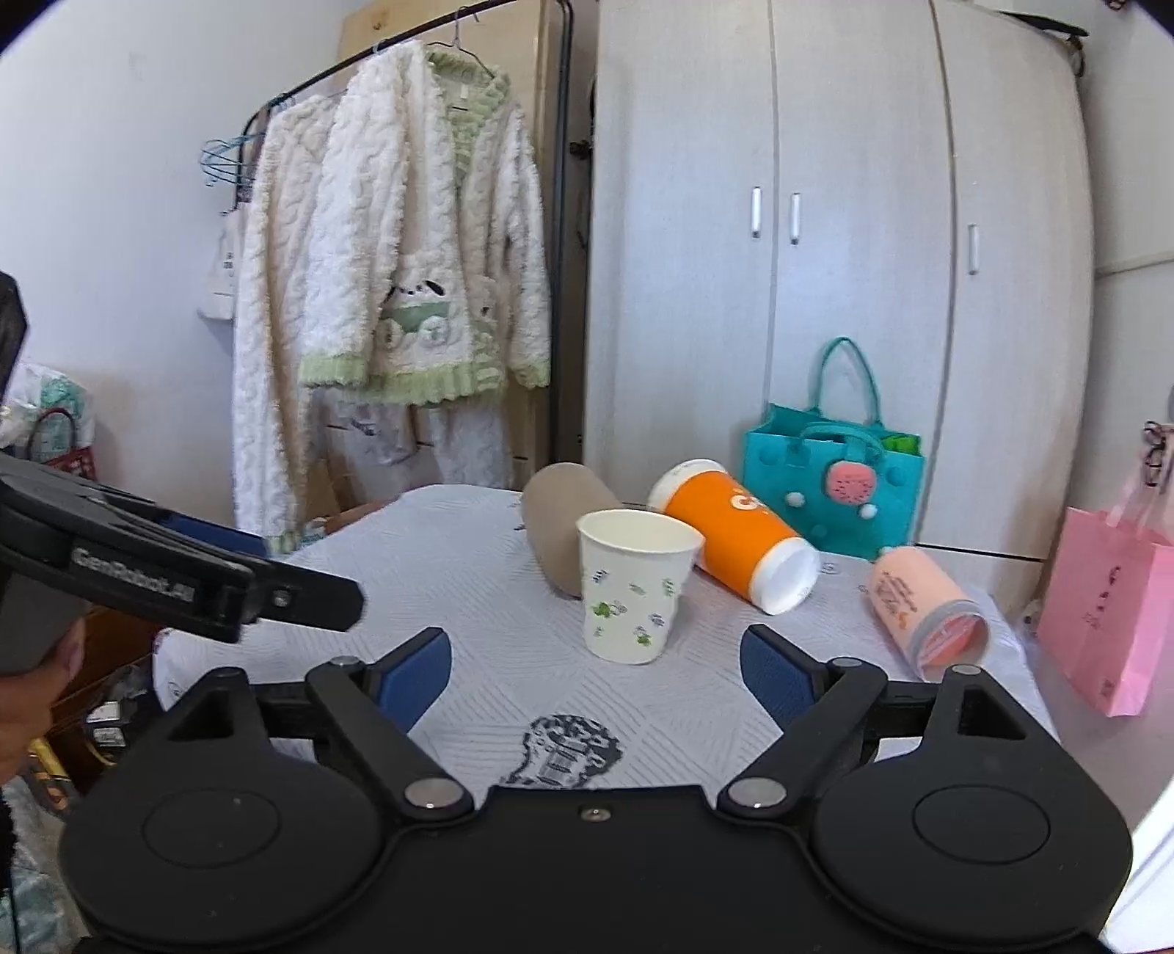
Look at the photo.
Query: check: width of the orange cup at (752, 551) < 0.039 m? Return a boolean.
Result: False
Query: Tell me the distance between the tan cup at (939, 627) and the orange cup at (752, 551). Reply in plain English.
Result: It's about 0.146 m.
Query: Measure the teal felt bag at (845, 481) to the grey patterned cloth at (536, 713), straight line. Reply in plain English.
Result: I'd say 0.658 m.
